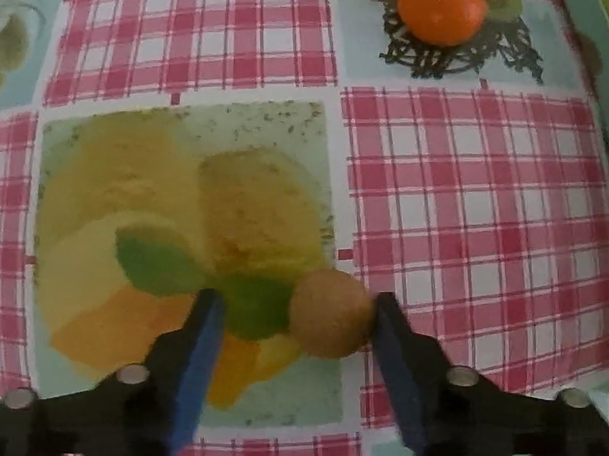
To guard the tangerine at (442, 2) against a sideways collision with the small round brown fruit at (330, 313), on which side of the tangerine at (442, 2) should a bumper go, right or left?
Left
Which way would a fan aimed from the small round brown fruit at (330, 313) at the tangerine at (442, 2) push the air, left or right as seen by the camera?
Right
